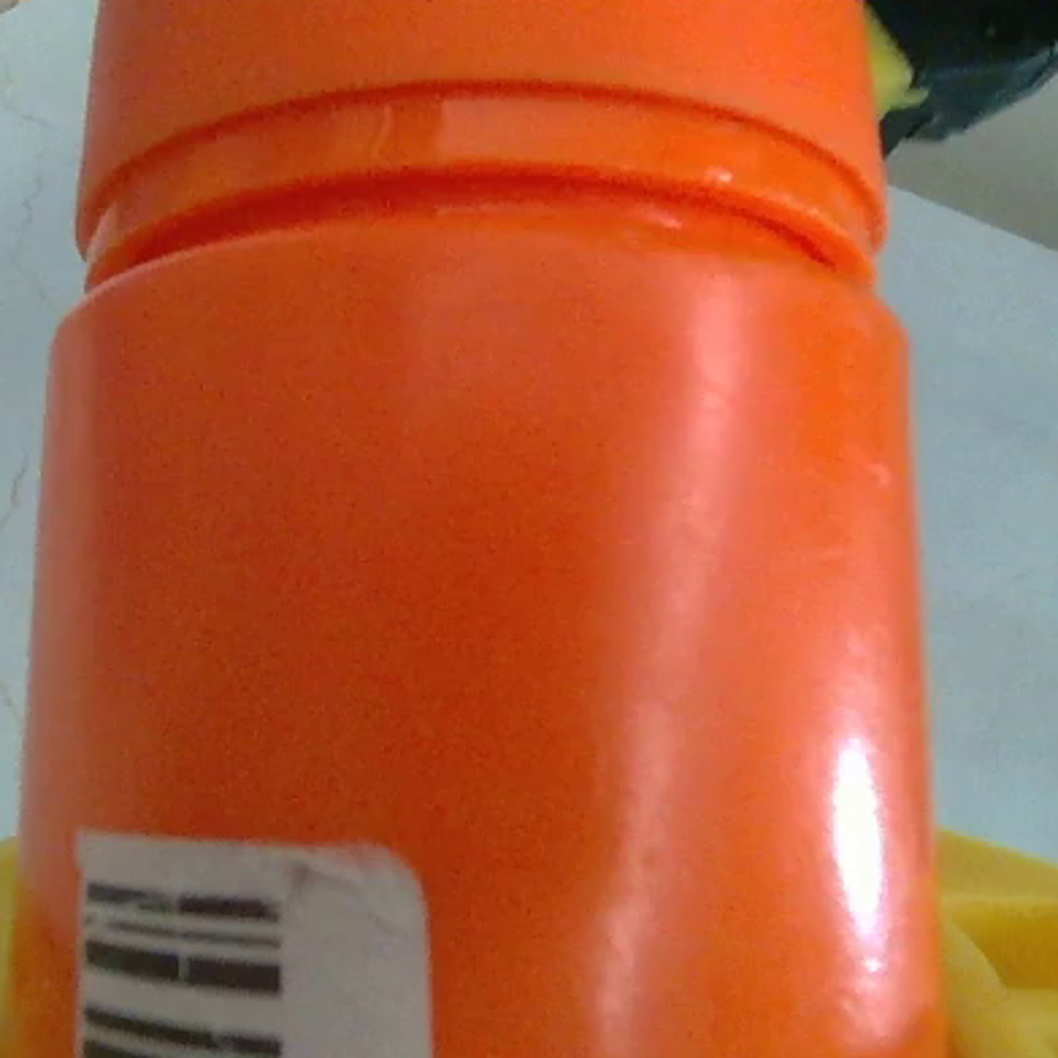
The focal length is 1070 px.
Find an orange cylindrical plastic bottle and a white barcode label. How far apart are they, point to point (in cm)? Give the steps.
Orange cylindrical plastic bottle: at (474, 512), depth ≈ 4.9 cm
White barcode label: at (253, 972), depth ≈ 4.8 cm
Difference in the image plane ≈ 2.3 cm
Depth difference = 4.9 - 4.8 = 0.1 cm
Total distance = sqrt(difference in the image plane^2 + depth difference^2) = sqrt(2.3^2 + 0.1^2) = 2.3 cm
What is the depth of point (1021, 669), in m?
0.389
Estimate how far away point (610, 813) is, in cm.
4.8
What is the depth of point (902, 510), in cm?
6.0
